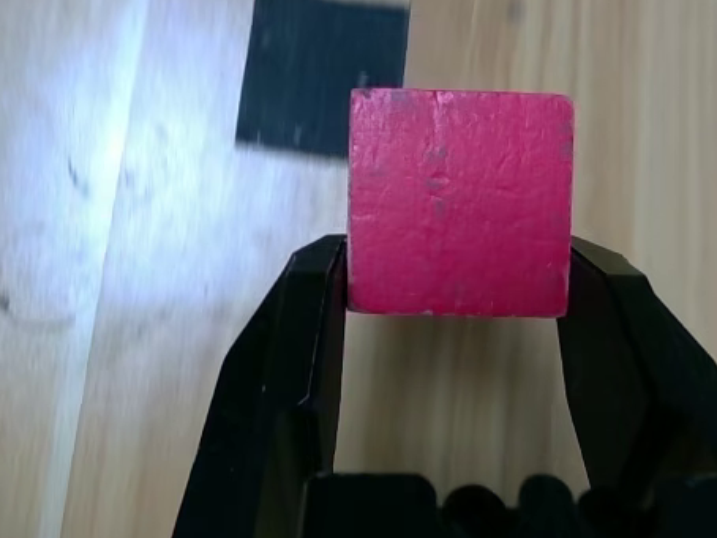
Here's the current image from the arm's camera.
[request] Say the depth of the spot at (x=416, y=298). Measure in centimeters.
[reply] 11.7 centimeters
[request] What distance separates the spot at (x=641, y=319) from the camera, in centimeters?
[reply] 9.8 centimeters
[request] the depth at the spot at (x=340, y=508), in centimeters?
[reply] 6.3 centimeters
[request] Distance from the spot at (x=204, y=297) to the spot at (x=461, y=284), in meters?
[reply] 0.094 meters
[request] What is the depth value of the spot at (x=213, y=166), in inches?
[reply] 7.4 inches
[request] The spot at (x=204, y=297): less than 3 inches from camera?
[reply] no
